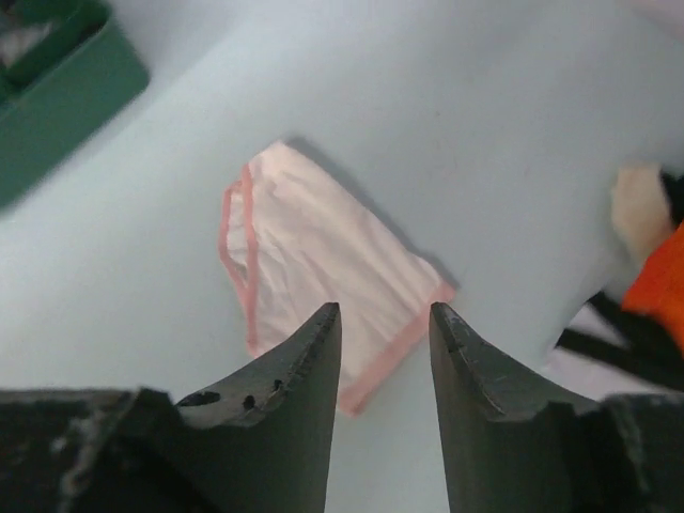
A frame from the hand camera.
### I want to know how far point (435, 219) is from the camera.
40.1 centimetres

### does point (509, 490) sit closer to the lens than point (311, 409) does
Yep

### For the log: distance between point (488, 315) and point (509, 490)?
32.5 centimetres

